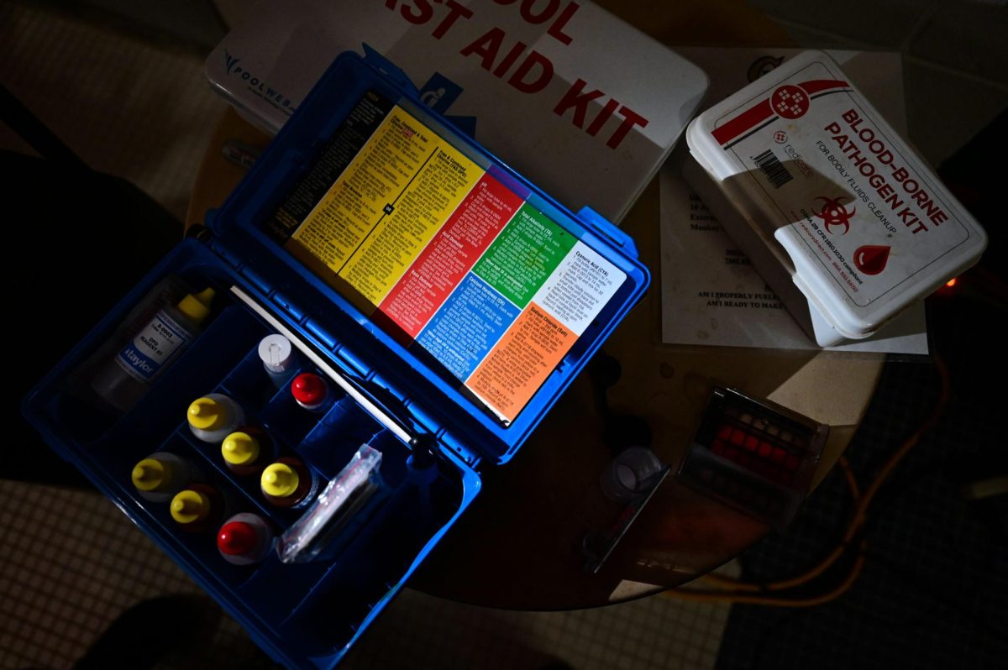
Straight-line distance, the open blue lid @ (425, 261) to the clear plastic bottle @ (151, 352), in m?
0.190 meters.

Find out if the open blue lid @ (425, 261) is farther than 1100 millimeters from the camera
No.

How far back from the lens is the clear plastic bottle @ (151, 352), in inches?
19.4 inches.

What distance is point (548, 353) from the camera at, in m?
0.483 meters.

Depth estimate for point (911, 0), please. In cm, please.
68.2 centimeters.

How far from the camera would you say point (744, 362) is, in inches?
22.3 inches.

